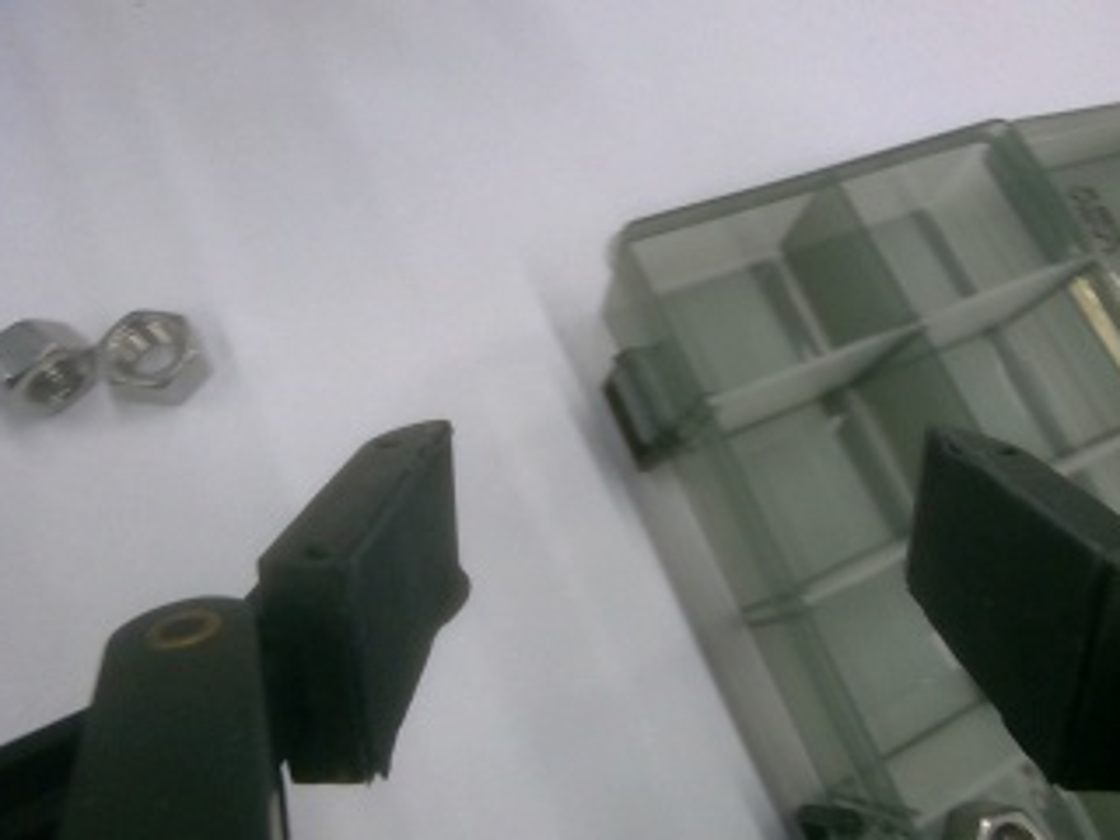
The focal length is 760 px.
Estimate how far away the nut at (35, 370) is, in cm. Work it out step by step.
Real size: about 2.2 cm
Endpoints: (35, 320), (35, 411)
Size in pixels = 411 - 320 = 91 px
Distance from the camera = focal length * real size / size in pixels = 760 * 2.2 / 91 = 18.4 cm
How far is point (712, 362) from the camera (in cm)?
22.2
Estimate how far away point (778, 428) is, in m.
0.219
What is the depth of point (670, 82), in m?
0.255
